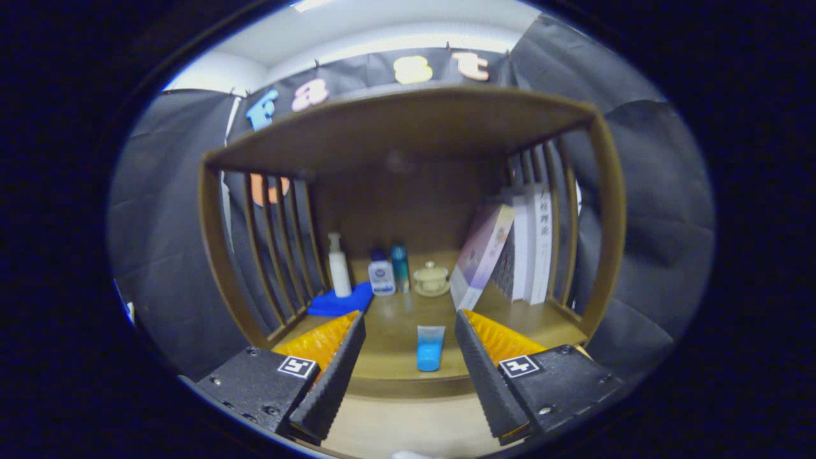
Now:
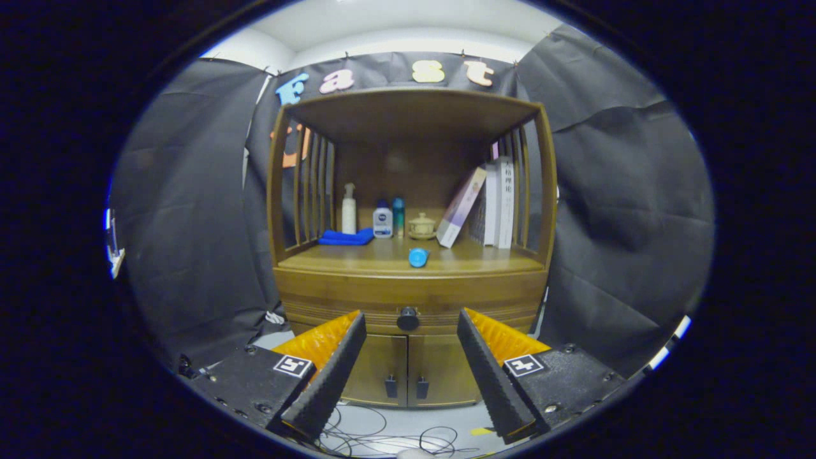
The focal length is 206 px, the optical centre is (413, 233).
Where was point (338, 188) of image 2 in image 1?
[321, 236]
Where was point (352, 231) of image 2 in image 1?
[346, 292]
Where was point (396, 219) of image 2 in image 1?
[398, 271]
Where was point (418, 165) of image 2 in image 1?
[417, 196]
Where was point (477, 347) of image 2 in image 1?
on the gripper
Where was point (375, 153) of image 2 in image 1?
[359, 186]
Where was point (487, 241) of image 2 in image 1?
[516, 296]
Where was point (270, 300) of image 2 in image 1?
hidden
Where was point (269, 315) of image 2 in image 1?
hidden
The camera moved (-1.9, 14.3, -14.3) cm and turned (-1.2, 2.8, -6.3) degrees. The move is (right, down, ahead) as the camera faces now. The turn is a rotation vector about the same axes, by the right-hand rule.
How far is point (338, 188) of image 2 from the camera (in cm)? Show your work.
Match in image 1: (321, 236)
Lens distortion: too large to triangulate
Depth by eye ~ 64.9 cm
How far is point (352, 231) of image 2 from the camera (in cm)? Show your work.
Match in image 1: (346, 292)
Lens distortion: too large to triangulate
Depth by eye ~ 61.9 cm
